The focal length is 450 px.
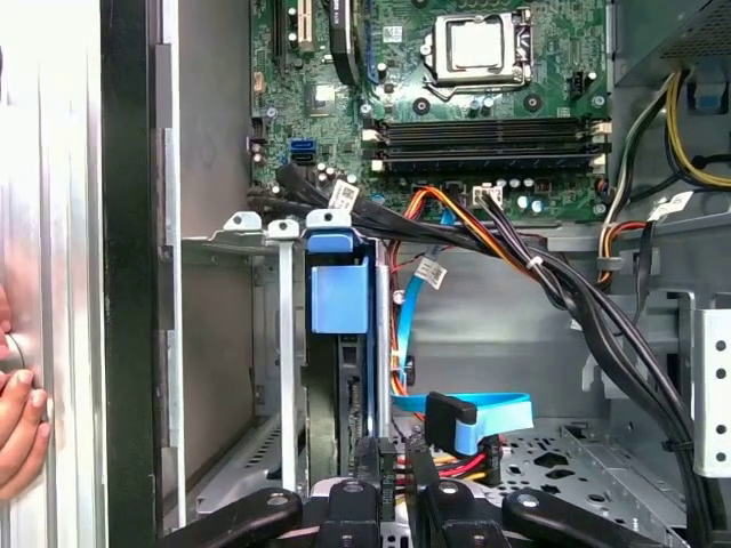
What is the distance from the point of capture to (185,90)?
22.1cm

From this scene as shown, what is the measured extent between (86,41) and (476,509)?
42.0 centimetres

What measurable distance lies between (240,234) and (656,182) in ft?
0.928

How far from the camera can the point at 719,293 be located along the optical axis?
200 mm

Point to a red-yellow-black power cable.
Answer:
[457,466]

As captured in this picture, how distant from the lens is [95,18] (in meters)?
0.347

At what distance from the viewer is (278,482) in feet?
0.693

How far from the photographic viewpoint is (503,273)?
1.066 ft

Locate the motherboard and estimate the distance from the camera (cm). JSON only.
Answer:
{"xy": [457, 103], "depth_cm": 30.9}

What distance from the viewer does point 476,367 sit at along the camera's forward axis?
327mm

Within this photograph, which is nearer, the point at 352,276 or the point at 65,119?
the point at 352,276

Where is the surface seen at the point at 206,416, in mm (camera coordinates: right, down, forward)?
(-84, 72, 236)

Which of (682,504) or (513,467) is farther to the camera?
(513,467)

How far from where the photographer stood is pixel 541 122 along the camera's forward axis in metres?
0.299

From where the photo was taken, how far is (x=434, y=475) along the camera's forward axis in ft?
0.409

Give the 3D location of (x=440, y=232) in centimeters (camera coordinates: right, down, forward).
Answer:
(4.1, -2.6, 25.0)

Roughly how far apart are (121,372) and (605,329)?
0.210 metres

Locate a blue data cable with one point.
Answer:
[480,414]

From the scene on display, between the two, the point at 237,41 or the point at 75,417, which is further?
the point at 75,417

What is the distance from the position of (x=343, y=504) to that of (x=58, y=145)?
1.234 feet

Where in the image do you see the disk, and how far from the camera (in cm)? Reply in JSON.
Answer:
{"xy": [340, 297], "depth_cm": 17.6}
